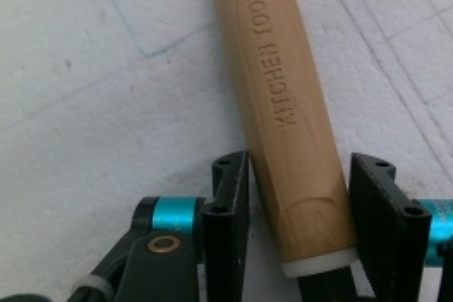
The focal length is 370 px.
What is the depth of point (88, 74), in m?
0.11
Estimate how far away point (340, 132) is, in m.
0.11
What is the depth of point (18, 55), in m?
0.11
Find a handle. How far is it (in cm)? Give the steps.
Location: (283, 110)
Edges: (242, 122), (323, 101)
Apparent span = sqrt((323 - 242)^2 + (122 - 101)^2) = 84 px
True span ≈ 2.0 cm
Distance = focal length * true span / apparent span = 370 * 2.0 / 84 = 8.8 cm
